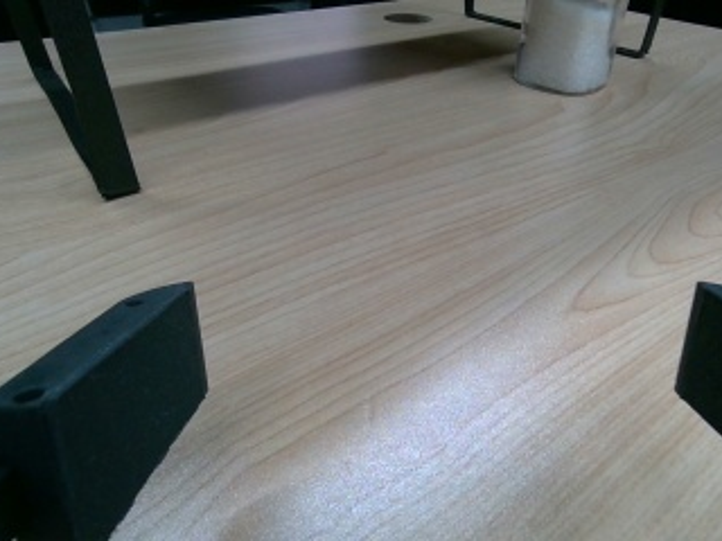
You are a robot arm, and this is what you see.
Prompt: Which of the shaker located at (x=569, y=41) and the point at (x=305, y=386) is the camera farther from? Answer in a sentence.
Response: The shaker located at (x=569, y=41) is deeper.

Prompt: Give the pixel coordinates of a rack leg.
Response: (x=82, y=95)

